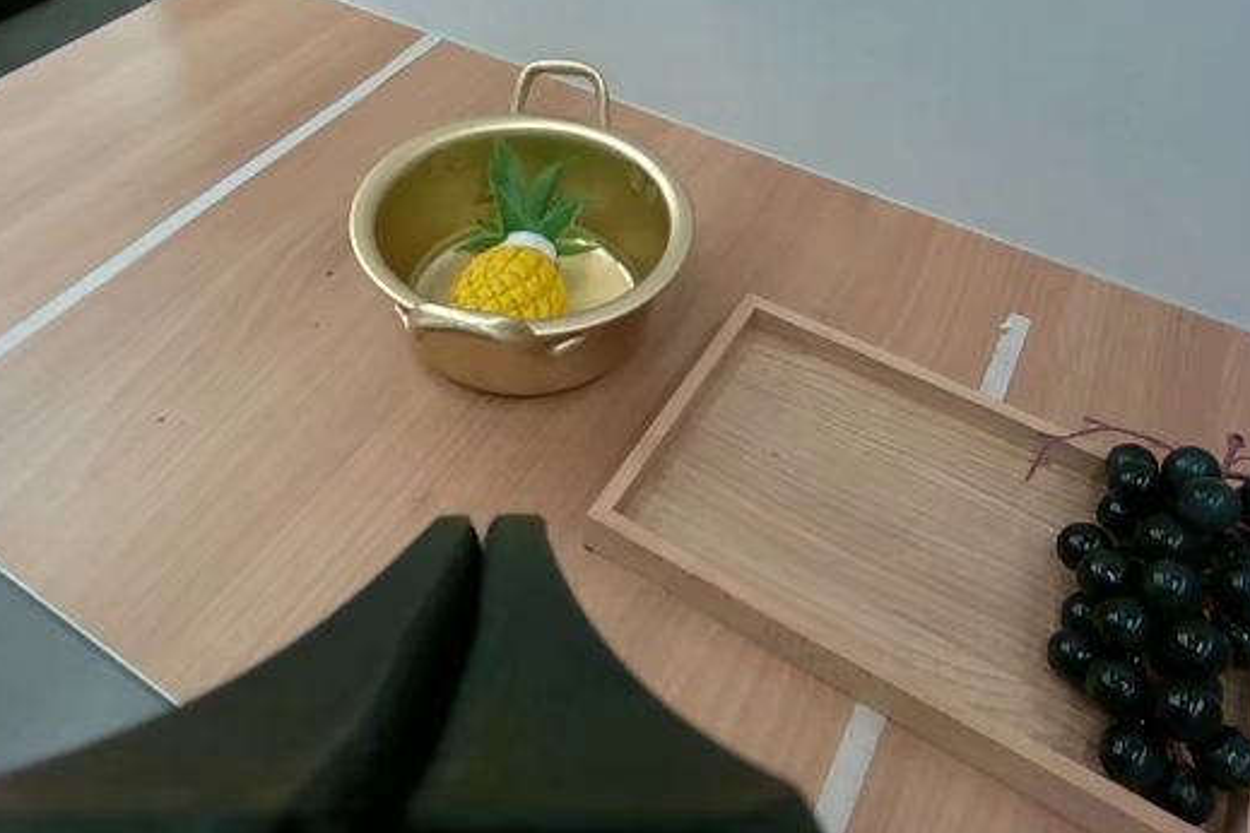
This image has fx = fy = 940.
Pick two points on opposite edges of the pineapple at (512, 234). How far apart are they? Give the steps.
True size ≈ 5.5 cm
Edges: (479, 224), (572, 252)
Size in pixels = √((572 - 479)² + (252 - 224)²) = 97 px
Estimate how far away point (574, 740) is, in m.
0.06
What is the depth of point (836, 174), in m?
0.60
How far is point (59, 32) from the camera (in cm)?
203.2
